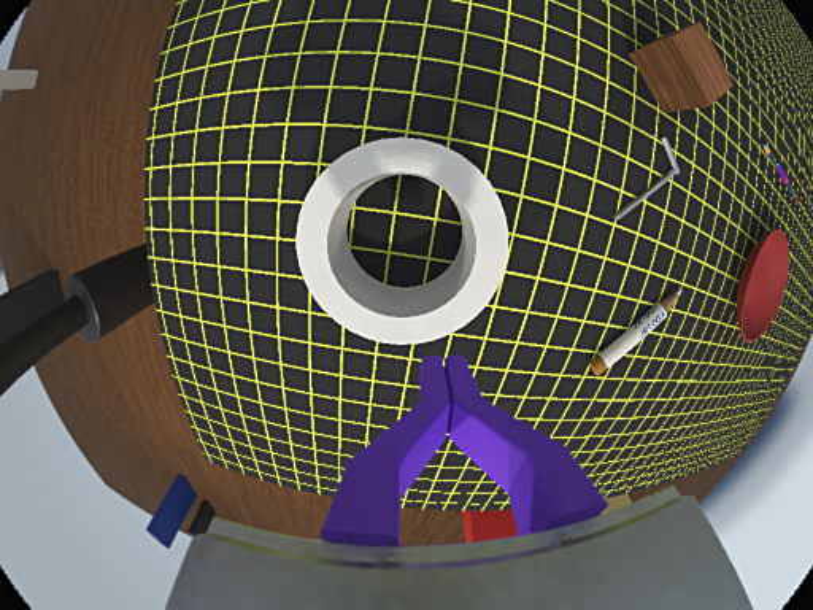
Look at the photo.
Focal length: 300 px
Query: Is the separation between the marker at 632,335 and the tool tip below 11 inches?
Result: Yes.
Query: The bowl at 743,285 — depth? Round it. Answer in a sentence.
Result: The depth is 7 inches.
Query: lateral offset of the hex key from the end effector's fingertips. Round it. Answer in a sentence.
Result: It comes to 7 inches right.
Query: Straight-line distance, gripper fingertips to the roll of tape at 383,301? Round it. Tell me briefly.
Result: 3 inches.
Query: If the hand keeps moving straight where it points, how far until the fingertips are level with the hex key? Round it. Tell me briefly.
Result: Roughly 4 inches.
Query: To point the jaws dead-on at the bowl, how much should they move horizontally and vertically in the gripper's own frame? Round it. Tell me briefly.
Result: Roughly 13 inches right and 1 inch up.
